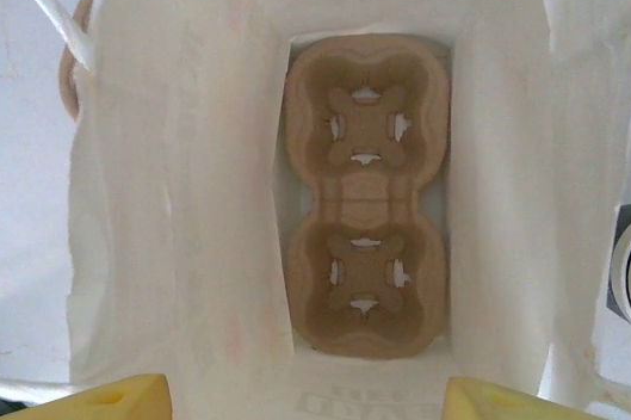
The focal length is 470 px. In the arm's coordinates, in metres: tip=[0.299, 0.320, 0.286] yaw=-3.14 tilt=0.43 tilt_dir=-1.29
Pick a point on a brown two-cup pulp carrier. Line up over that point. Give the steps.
Brown two-cup pulp carrier: pixel (365, 195)
Spot straight below the gripper: (349, 257)
Offset right in the picture ≈ 0.011 m
Offset up in the picture ≈ 0.046 m
Picture right, in the arm's axes = (cos(yaw), sin(yaw)) = (cos(-3.14), sin(-3.14)) = (-1.000, -0.002)
Picture up, in the arm's axes = (-sin(yaw), cos(yaw)) = (0.002, -1.000)
Move = offset right × picture right + offset up × picture up = 0.011 × (-1.000, -0.002) + 0.046 × (0.002, -1.000) = (-0.011, -0.046) m
Target = tip + move = (0.299, 0.320) + (-0.011, -0.046) = (0.288, 0.274) m
Distance to move = √((-0.011)² + (-0.046)²) = 0.047 m
Lined up before the move (within 0.02 m)? 0.047 ≥ 0.02, so no
